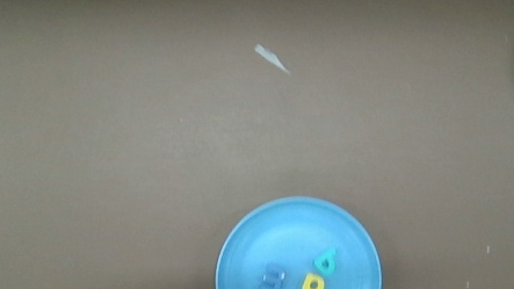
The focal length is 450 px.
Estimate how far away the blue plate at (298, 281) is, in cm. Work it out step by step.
Real size ≈ 19.6 cm
Opposite edges: (216, 280), (381, 280)
Apparent size = 381 - 216 = 165 px
Depth = focal length * real size / apparent size = 450 * 19.6 / 165 = 53.5 cm
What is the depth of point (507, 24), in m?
0.557
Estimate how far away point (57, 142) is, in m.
0.563
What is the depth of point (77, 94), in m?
0.563
